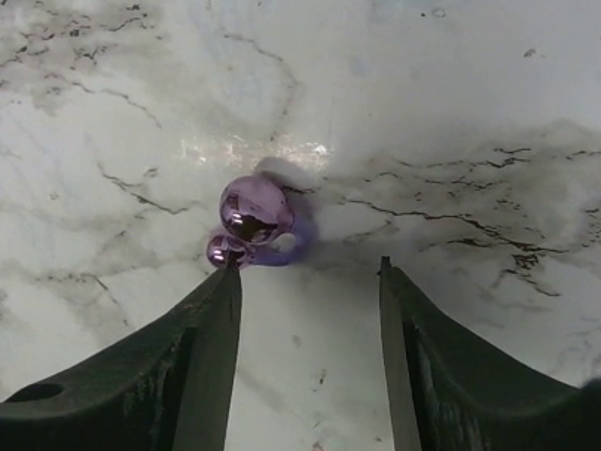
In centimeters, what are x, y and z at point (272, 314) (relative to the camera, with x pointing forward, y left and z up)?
(17.4, 0.8, -2.6)

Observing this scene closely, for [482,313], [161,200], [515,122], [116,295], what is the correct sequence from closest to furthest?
[515,122], [482,313], [161,200], [116,295]

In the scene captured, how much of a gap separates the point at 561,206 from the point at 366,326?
62mm

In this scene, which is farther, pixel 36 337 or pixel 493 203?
pixel 36 337

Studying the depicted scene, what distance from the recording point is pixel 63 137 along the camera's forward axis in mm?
176

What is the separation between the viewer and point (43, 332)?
21.6 cm

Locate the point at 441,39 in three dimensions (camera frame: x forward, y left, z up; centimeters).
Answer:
(12.6, -3.1, 4.1)

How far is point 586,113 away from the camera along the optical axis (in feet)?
0.395

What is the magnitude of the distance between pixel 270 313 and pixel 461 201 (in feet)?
0.221

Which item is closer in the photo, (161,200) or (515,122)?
(515,122)

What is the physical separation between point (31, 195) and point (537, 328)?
0.157m

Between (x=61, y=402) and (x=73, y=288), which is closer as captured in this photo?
(x=61, y=402)

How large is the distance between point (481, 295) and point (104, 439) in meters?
0.107

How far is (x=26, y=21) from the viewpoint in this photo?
165 millimetres

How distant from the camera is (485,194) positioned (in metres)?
0.136

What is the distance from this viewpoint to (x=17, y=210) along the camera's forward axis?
19.6cm

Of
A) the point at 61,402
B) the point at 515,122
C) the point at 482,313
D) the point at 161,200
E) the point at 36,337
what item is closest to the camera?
the point at 61,402

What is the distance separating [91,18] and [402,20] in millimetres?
84

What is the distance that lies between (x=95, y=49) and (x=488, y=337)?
0.130 meters

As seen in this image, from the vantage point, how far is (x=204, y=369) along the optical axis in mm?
106

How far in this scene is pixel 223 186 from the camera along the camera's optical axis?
16.2 cm

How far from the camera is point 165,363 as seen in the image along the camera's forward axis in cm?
8.9

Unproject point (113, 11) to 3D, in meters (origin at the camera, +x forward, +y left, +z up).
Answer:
(0.153, 0.049, 0.056)
